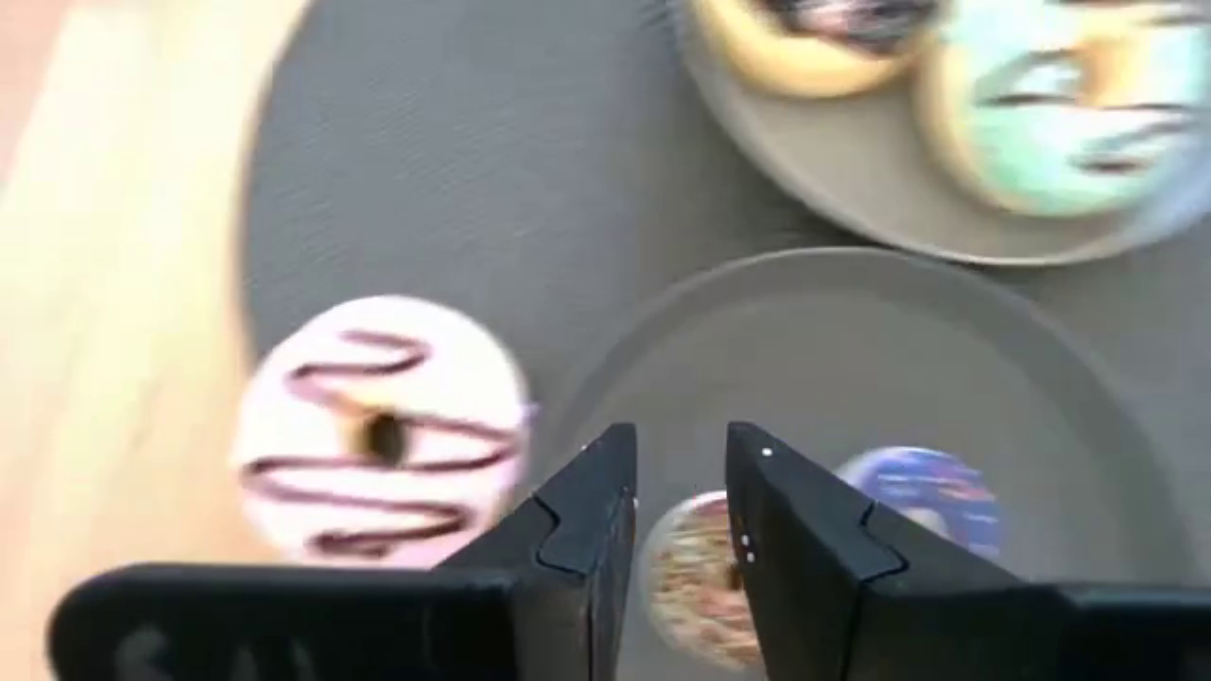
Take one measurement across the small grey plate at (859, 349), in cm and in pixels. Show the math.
Actual size ≈ 16.4 cm
Edge pixels: (574, 381), (1142, 429)
Size in the image = √((1142 - 574)² + (429 - 381)²) = 570 px
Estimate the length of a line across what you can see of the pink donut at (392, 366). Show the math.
Actual size ≈ 8.2 cm
Edge pixels: (240, 427), (527, 437)
Size in the image = √((527 - 240)² + (437 - 427)²) = 287 px
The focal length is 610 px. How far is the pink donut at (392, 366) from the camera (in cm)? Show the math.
Depth = focal length × actual size / size in the image = 610 × 8.2 / 287 = 17.4 cm
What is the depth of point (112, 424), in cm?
20.3
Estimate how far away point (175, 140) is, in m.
0.218
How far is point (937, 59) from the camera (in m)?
0.181
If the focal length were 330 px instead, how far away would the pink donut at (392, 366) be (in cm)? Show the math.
Depth = focal length × actual size / size in the image = 330 × 8.2 / 287 = 9.4 cm
